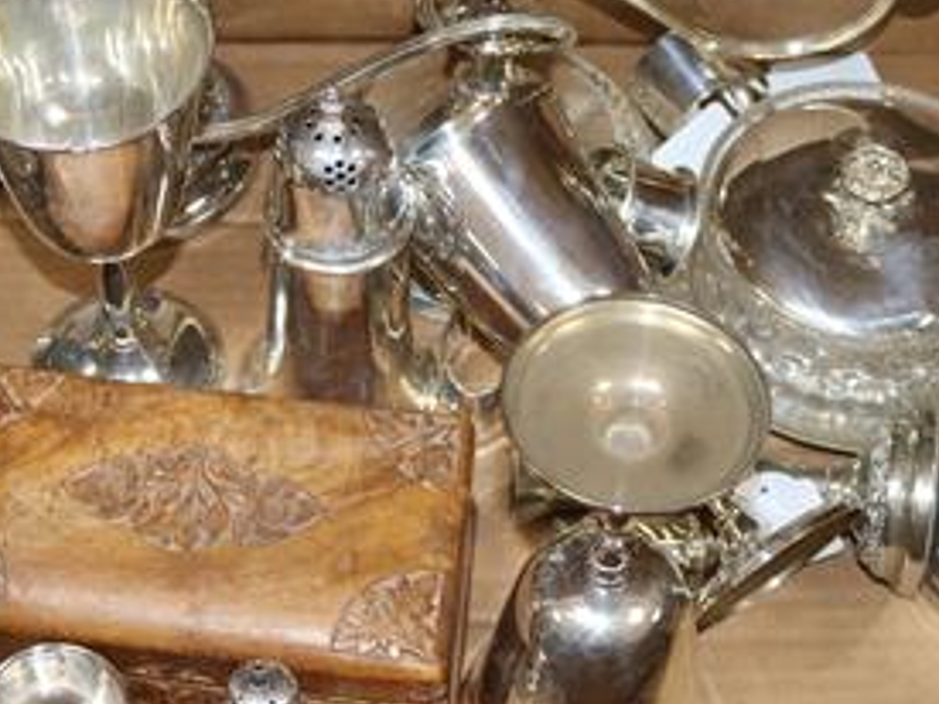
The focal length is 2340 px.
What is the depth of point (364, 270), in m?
1.048
